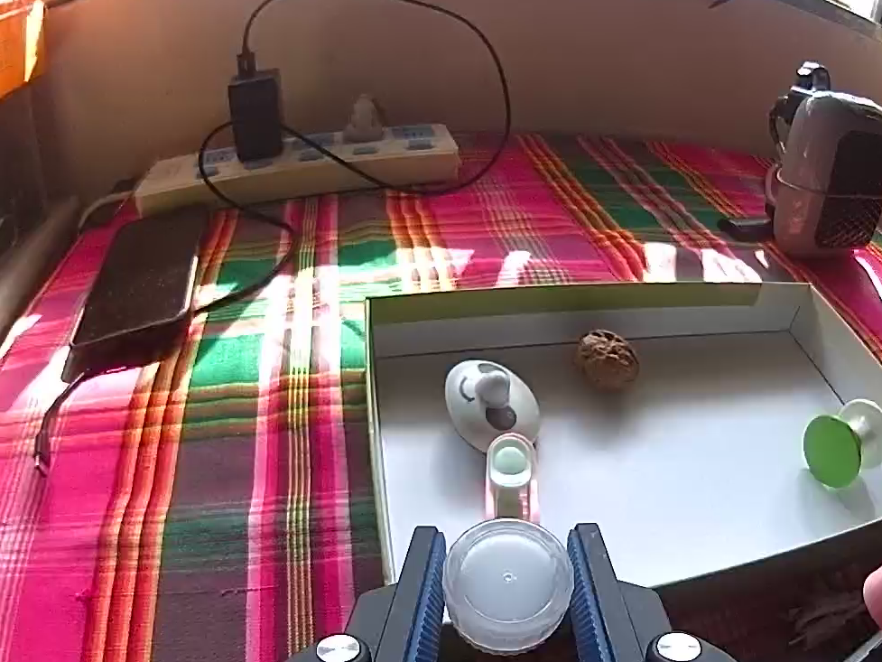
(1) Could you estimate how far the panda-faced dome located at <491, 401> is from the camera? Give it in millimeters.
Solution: Approximately 211 millimeters.
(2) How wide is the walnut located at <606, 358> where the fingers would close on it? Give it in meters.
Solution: Approximately 0.030 meters.
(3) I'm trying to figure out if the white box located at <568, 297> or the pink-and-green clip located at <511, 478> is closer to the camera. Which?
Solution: The pink-and-green clip.
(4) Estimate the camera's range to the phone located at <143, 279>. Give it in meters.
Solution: Approximately 0.273 meters.
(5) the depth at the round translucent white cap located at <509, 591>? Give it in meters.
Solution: Approximately 0.109 meters.
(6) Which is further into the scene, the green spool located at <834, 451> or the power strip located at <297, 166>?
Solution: The power strip.
